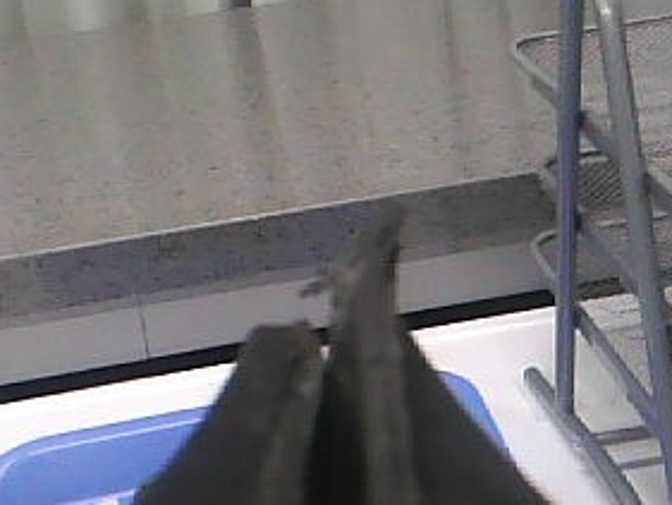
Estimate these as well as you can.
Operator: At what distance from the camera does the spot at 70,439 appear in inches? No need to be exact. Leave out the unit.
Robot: 25
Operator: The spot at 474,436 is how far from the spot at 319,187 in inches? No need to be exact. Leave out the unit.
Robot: 26
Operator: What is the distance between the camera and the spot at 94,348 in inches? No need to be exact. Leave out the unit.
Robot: 29
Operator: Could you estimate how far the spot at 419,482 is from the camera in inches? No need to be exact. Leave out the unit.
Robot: 3
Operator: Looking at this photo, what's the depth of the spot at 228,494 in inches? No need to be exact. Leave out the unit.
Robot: 3
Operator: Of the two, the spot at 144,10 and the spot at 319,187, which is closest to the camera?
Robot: spot at 319,187
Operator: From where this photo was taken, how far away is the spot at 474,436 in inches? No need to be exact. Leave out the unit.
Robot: 4
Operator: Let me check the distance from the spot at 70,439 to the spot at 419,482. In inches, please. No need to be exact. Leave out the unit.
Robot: 22
